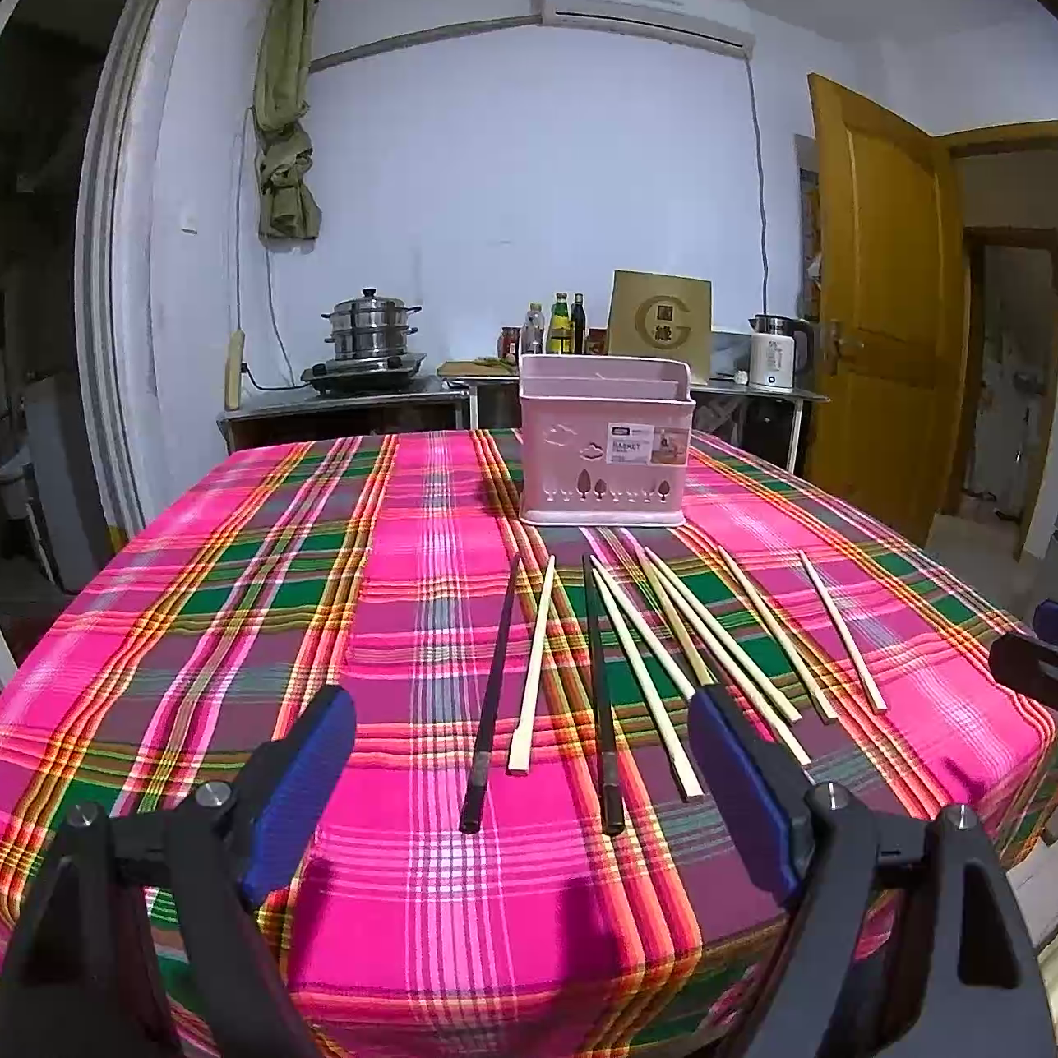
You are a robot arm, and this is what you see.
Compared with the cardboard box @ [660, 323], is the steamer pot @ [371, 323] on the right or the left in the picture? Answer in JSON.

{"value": "left"}

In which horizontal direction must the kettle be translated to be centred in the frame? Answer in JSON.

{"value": "left"}

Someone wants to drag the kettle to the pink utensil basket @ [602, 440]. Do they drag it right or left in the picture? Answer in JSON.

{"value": "left"}

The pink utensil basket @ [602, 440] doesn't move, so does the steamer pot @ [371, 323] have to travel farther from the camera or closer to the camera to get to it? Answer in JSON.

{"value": "closer"}

